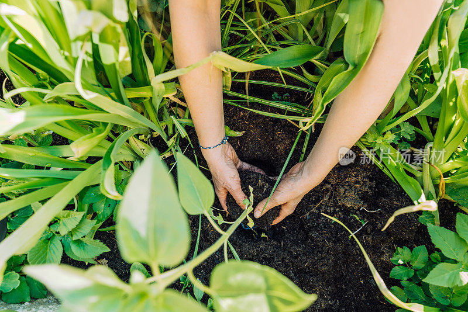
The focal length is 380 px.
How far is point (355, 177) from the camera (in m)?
0.823
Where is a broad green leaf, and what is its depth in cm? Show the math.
Position in the image: (152, 217)
Opposite edges: (150, 153), (155, 266)
Span in pixels = √((155 - 150)² + (266 - 153)²) = 113 px
Actual span ≈ 11.3 cm
Distance from the camera = focal length · actual span / span in pixels = 380 · 11.3 / 113 = 38.0 cm
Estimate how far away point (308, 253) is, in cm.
80.5
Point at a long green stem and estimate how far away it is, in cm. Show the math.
Position in the image: (199, 259)
Opposite edges: (159, 284), (253, 208)
Span in pixels = √((253 - 159)² + (284 - 208)²) = 121 px
Actual span ≈ 13.6 cm
Distance from the camera = focal length · actual span / span in pixels = 380 · 13.6 / 121 = 42.7 cm
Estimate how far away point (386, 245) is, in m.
0.791
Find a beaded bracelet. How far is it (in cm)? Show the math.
Position in the image: (216, 145)
Opposite edges: (200, 148), (227, 140)
Span in pixels = √((227 - 200)² + (148 - 140)²) = 28 px
Actual span ≈ 5.8 cm
Distance from the camera = focal length · actual span / span in pixels = 380 · 5.8 / 28 = 78.7 cm
